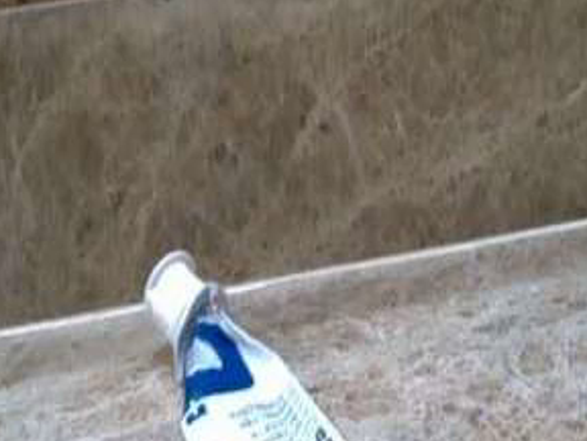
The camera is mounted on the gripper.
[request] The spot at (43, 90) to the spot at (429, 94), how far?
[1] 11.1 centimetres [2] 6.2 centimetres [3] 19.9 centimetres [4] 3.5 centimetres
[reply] 3
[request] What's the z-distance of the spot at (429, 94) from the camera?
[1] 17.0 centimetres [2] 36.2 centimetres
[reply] 2
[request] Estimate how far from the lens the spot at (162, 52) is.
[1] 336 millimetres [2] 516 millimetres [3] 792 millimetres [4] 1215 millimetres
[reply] 1
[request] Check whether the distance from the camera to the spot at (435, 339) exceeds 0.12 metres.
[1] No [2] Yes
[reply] 2
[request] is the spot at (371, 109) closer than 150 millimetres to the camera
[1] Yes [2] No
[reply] 2
